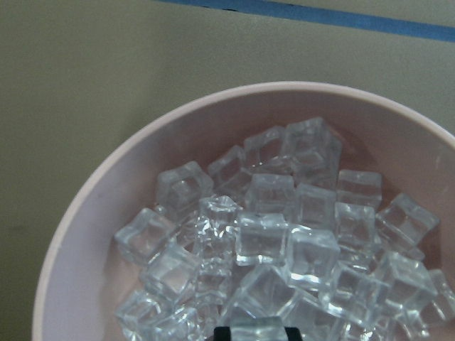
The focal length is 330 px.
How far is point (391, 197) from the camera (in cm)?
17.6
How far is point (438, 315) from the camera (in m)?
0.166
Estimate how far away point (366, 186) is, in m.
0.174
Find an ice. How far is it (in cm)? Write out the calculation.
Position in the image: (144, 236)
Edge pixels: (123, 256), (162, 216)
Apparent size = sqrt((162 - 123)^2 + (256 - 216)^2) = 56 px
Physical size ≈ 2.9 cm
Distance from the camera = focal length * physical size / apparent size = 330 * 2.9 / 56 = 17.1 cm
